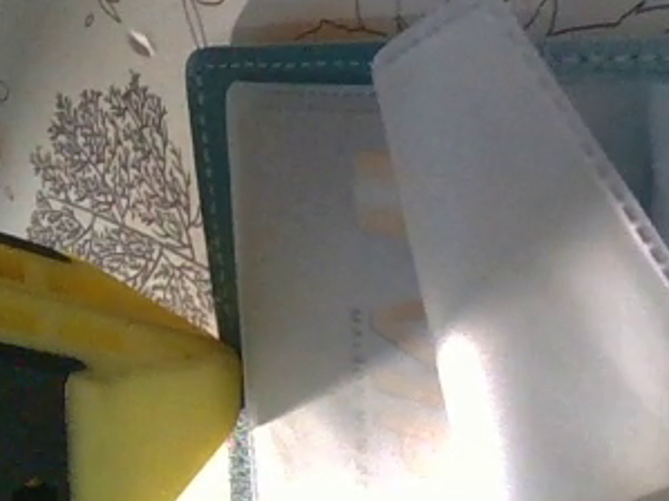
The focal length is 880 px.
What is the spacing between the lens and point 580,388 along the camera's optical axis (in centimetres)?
9.7

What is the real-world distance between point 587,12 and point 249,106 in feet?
0.176

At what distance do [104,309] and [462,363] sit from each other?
0.213 ft

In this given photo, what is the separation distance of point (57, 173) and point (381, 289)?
8.7 centimetres

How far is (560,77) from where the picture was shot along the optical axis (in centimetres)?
10.1

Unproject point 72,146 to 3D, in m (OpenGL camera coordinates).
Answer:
(-0.051, 0.020, -0.174)

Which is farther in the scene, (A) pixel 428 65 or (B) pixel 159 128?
(B) pixel 159 128

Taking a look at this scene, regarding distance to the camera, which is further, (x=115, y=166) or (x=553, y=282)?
(x=115, y=166)

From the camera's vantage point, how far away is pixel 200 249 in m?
0.156

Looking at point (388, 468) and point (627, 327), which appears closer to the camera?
point (627, 327)

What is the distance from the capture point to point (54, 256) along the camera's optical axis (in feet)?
0.513

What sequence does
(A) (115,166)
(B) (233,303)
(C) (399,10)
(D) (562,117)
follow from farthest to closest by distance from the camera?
(A) (115,166) > (B) (233,303) > (C) (399,10) > (D) (562,117)

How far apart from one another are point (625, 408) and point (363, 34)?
0.062m

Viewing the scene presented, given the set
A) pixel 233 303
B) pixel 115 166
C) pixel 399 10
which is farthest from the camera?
pixel 115 166

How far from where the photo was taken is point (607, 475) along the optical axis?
9.7 centimetres

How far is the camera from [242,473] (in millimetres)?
158

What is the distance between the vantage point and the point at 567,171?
0.303 feet

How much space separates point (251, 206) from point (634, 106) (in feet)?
0.205

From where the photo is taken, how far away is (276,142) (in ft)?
0.428

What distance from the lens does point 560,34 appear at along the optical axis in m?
0.104

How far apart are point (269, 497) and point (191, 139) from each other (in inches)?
2.47

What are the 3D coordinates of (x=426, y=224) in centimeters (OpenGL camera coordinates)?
(1.1, 0.3, -10.4)

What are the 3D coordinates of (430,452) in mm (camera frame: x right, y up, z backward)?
(14, -29, -124)
